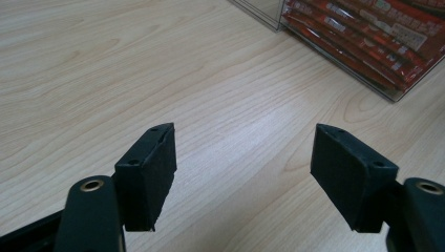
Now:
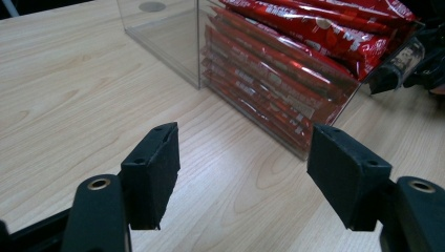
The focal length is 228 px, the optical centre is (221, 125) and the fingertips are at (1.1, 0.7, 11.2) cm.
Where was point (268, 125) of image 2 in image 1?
[353, 66]
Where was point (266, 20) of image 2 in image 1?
out of view
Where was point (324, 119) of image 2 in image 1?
[437, 49]
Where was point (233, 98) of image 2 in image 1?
[315, 39]
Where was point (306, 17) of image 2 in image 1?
out of view
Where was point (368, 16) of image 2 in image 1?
out of view
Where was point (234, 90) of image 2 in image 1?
[319, 30]
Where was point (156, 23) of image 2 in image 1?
out of view
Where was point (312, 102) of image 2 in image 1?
[428, 27]
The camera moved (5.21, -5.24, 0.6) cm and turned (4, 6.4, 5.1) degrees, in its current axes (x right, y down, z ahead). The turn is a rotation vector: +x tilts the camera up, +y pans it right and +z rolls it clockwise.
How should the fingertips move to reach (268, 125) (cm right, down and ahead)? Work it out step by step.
Match in image 1: (353, 66)
Lens distortion: small
Without the rotation = (353, 66) rotated by (-4, -6.4, -5.1) degrees = (315, 76)
Disparity in y = 76 - 125 = -49 px
Pixels from centre = 76 - 125 = -49 px
Depth = (focal length * move down - pixels from centre * move ahead) / disparity = (228 * (-5.24) - (-49) * 0.6) / (-49) = (-1194.72 - (-29.4)) / (-49) = -1165.32 / (-49) = 23.8 cm
Right of the camera = (x - centre x) * depth / focal length = (268 - 221) * 23.8 / 228 = 4.9 cm
Down from the camera = (y - centre y) * depth / focal length = (125 - 125) * 23.8 / 228 = 0.0 cm
Offset = (right, down, depth) - fingertips = (4.9, 0.0, 23.8) - (1.1, 0.7, 11.2) = (3.8, -0.7, 12.6) cm
If I closed now, would that point be between the fingertips? no
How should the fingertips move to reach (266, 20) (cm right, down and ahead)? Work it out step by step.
Match in image 1: out of view, so can't triangulate
Depth: about 19.1 cm
Right of the camera = (x - centre x) * depth / focal length = (266 - 221) * 19.1 / 228 = 3.8 cm
Down from the camera = (y - centre y) * depth / focal length = (20 - 125) * 19.1 / 228 = -8.8 cm
Offset = (right, down, depth) - fingertips = (3.8, -8.8, 19.1) - (1.1, 0.7, 11.2) = (2.7, -9.5, 7.9) cm
If I closed now, would that point be between the fingertips? no
